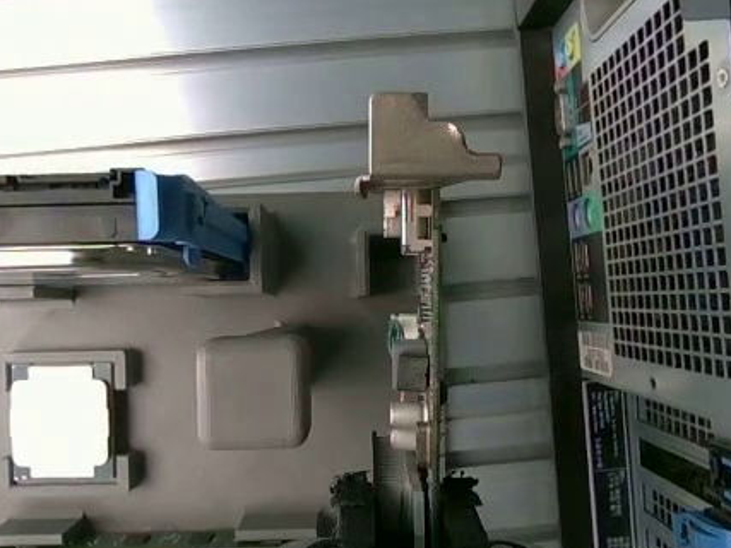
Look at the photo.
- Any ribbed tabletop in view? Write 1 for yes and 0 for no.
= 1
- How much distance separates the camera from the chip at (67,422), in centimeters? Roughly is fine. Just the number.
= 30
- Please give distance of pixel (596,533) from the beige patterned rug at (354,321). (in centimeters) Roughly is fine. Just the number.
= no beige patterned rug in view
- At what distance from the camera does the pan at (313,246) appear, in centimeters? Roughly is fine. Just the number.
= pan not visible
